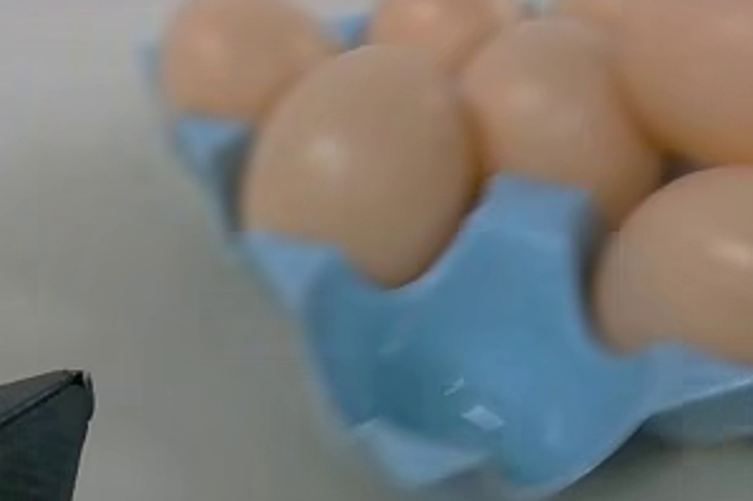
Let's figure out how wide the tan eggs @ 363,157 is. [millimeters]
Approximately 41 mm.
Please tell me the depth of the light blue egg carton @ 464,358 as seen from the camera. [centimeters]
Approximately 16.3 cm.
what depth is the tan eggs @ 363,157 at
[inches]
Approximately 6.7 in.
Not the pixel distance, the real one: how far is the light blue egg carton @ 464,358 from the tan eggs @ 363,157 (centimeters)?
Approximately 3.9 cm.
